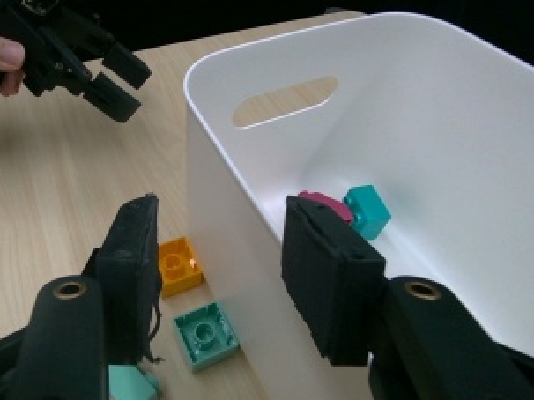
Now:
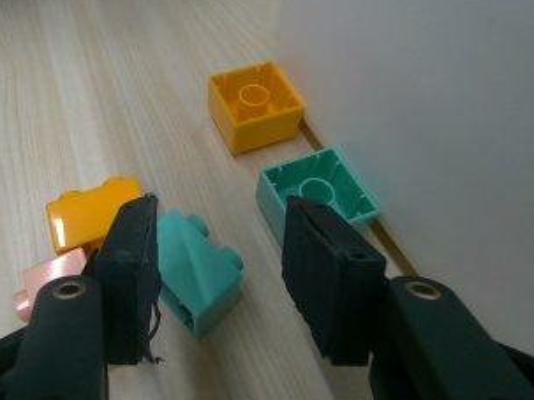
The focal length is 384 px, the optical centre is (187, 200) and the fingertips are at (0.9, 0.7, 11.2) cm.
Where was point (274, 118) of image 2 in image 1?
[184, 280]
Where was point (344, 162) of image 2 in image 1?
[221, 311]
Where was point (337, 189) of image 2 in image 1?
[217, 329]
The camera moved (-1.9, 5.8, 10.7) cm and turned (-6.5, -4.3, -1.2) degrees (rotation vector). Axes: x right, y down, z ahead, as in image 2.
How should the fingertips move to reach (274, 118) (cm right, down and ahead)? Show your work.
Match in image 1: (184, 280)
Lens distortion: small
With the camera's turn undone = (184, 280) rotated by (6.5, 4.3, 1.2) degrees = (211, 236)
Parallax in y = 236 - 118 = 118 px
Pixels from centre = 236 - 200 = 36 px
Depth = (focal length * move down - pixels from centre * move ahead) / parallax = (384 * 5.8 - 36 * 10.7) / 118 = (2227.2 - 385.2) / 118 = 1842 / 118 = 15.6 cm
Right of the camera = (x - centre x) * depth / focal length = (274 - 187) * 15.6 / 384 = 3.5 cm
Down from the camera = (y - centre y) * depth / focal length = (118 - 200) * 15.6 / 384 = -3.3 cm
From the fingertips = (right, down, depth) - fingertips = (3.5, -3.3, 15.6) - (0.9, 0.7, 11.2) = (2.6, -4.0, 4.4) cm
Between the fingers? no
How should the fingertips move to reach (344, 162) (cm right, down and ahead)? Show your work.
Match in image 1: (221, 311)
Lens distortion: small
With the camera's turn undone = (221, 311) rotated by (6.5, 4.3, 1.2) degrees = (247, 267)
Parallax in y = 267 - 162 = 105 px
Pixels from centre = 267 - 200 = 67 px
Depth = (focal length * move down - pixels from centre * move ahead) / parallax = (384 * 5.8 - 67 * 10.7) / 105 = (2227.2 - 716.9) / 105 = 1510.3 / 105 = 14.4 cm
Right of the camera = (x - centre x) * depth / focal length = (344 - 187) * 14.4 / 384 = 5.9 cm
Down from the camera = (y - centre y) * depth / focal length = (162 - 200) * 14.4 / 384 = -1.4 cm
From the fingertips = (right, down, depth) - fingertips = (5.9, -1.4, 14.4) - (0.9, 0.7, 11.2) = (5.0, -2.1, 3.2) cm
Between the fingers? no
